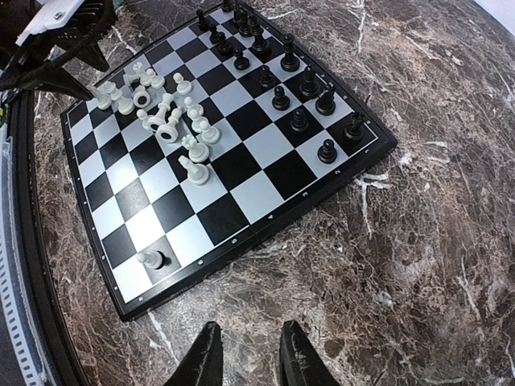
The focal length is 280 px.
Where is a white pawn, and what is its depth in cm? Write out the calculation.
Location: (210, 132)
Endpoints: (200, 127), (217, 140)
Size in pixels = √((217 - 200)² + (140 - 127)²) = 21 px
Real size ≈ 1.9 cm
Distance = focal length × real size / size in pixels = 280 × 1.9 / 21 = 25.3 cm
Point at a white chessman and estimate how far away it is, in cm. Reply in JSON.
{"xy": [197, 172], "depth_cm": 20.8}
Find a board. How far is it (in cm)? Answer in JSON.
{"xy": [140, 204], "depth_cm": 23.3}
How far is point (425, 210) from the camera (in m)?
0.202
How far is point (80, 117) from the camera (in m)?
0.286
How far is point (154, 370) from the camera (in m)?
0.202
